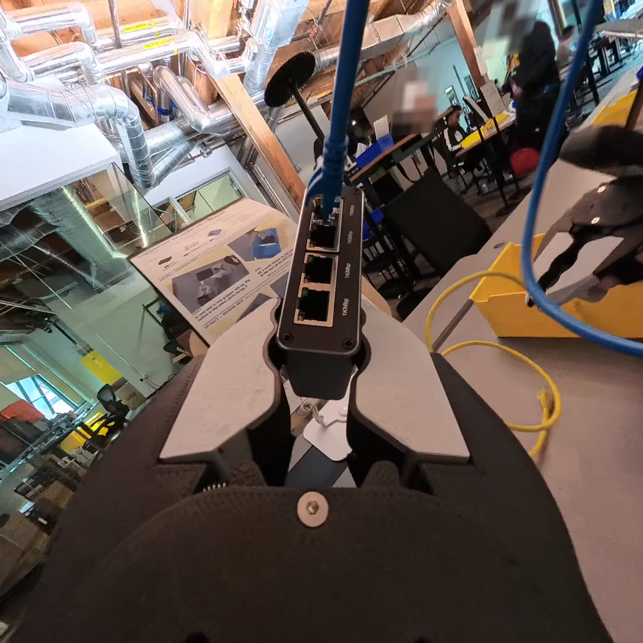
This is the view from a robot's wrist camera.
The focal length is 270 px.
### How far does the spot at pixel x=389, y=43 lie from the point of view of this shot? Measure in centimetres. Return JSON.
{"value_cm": 424}

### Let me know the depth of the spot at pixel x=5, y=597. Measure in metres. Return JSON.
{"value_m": 2.32}

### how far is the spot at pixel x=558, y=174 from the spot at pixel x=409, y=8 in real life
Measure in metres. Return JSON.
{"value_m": 5.88}

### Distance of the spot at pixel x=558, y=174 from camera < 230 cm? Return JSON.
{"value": true}

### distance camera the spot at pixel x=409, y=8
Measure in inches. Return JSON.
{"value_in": 181}

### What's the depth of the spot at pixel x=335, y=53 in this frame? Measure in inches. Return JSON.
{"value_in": 146}

